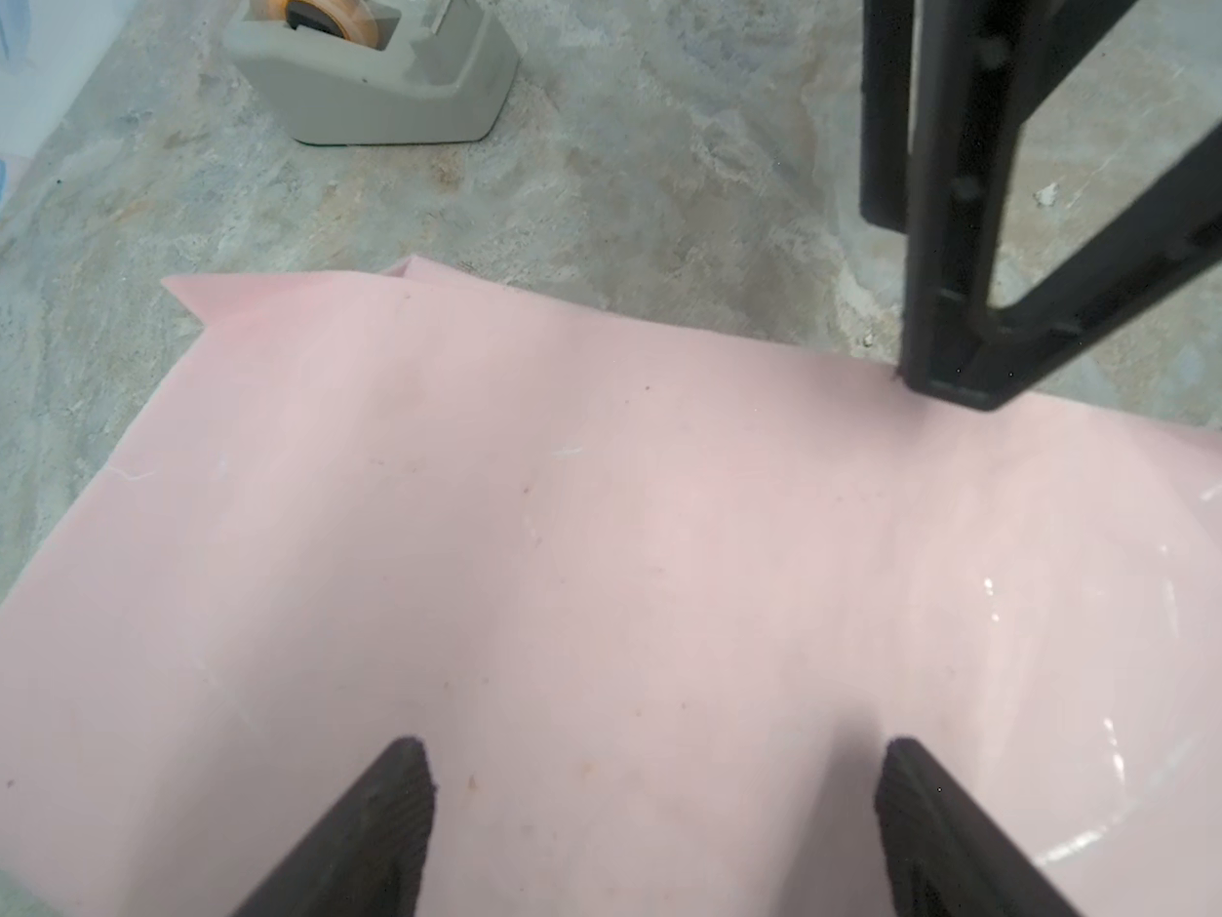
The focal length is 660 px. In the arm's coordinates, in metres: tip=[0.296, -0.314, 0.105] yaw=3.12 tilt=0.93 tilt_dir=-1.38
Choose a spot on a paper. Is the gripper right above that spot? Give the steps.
Paper: pixel (652, 561)
Spot straight below the gripper: (691, 754)
Offset right in the picture ≈ -0.007 m
Offset up in the picture ≈ 0.030 m
Picture right, in the arm's axes = (cos(yaw), sin(yaw)) = (cos(3.12), sin(3.12)) = (-1.000, 0.022)
Picture up, in the arm's axes = (-sin(yaw), cos(yaw)) = (-0.022, -1.000)
Move = offset right × picture right + offset up × picture up = -0.007 × (-1.000, 0.022) + 0.030 × (-0.022, -1.000) = (0.006, -0.030) m
Target = tip + move = (0.296, -0.314) + (0.006, -0.030) = (0.302, -0.344) m
Length of the move = √(0.006² + (-0.030)²) = 0.031 m
Lined up (within 0.02 m)? 0.031 ≥ 0.02, so no
